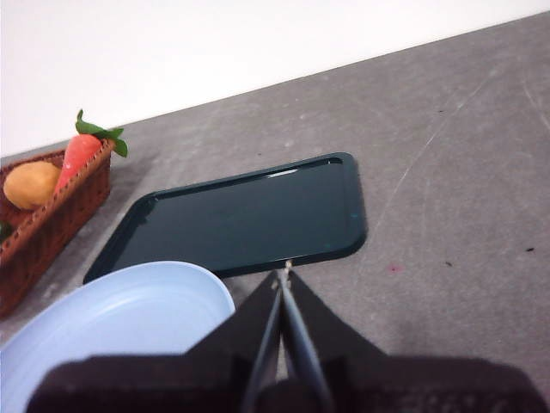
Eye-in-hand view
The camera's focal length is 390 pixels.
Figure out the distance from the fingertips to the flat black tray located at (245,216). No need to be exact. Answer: 26 centimetres
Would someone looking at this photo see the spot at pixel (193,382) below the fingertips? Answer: yes
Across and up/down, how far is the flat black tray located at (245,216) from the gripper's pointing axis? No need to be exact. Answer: left by 4 centimetres and down by 8 centimetres
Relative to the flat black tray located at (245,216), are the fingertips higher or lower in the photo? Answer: lower
